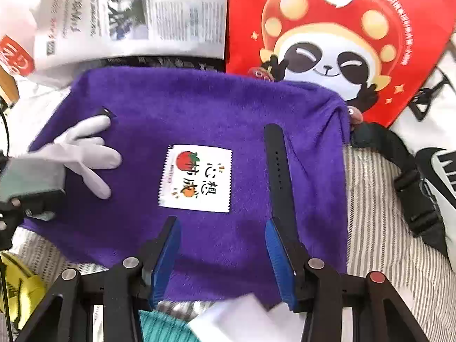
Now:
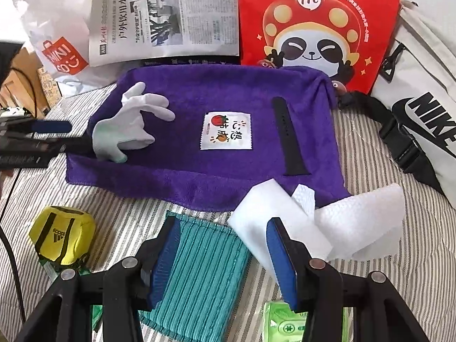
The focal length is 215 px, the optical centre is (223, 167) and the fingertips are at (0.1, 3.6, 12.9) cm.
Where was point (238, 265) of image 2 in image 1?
out of view
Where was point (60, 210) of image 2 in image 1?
[10, 261]
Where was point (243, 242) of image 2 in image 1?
out of view
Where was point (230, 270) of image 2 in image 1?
out of view
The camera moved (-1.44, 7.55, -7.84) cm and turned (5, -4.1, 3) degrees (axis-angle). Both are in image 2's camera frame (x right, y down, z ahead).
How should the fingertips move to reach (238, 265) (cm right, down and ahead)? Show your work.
In image 1: out of view, so can't triangulate
Depth by eye ≈ 17.4 cm
Right of the camera ≈ 1.3 cm
Down from the camera ≈ 8.6 cm
From the fingertips = (right, down, depth) − fingertips = (1.3, 8.6, 17.4) − (0.1, 3.6, 12.9) = (1.2, 5.0, 4.5) cm
Would closing now pinch that exact spot? no
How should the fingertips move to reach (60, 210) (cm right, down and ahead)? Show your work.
In image 1: (10, 261)
Lens distortion: too large to triangulate
Depth by eye ≈ 21.7 cm
Right of the camera ≈ -21.4 cm
Down from the camera ≈ 5.7 cm
From the fingertips = (right, down, depth) − fingertips = (-21.4, 5.7, 21.7) − (0.1, 3.6, 12.9) = (-21.5, 2.1, 8.8) cm
Would closing now pinch that exact spot? no
